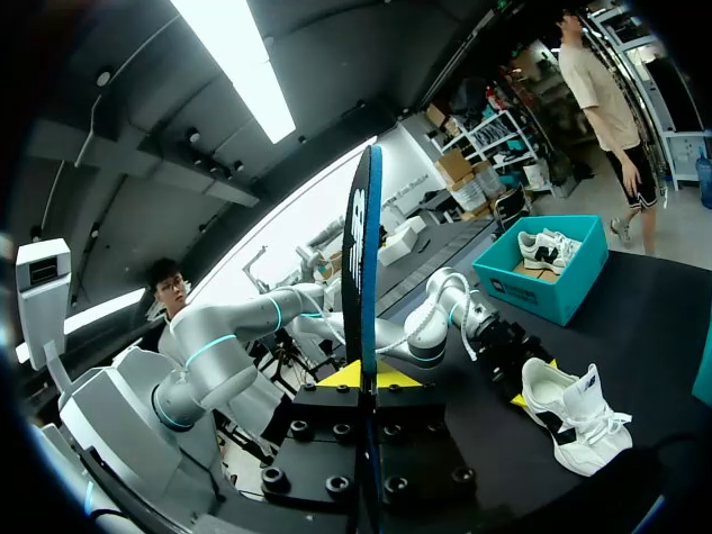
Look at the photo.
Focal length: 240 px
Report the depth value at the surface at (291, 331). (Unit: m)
2.1 metres
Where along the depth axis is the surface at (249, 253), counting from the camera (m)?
4.6 metres
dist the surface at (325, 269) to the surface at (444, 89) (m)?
4.4 metres
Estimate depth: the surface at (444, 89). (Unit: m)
3.5 metres
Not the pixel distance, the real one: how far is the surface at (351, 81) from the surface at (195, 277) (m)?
5.2 metres
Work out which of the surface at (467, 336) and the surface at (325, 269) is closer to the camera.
the surface at (467, 336)
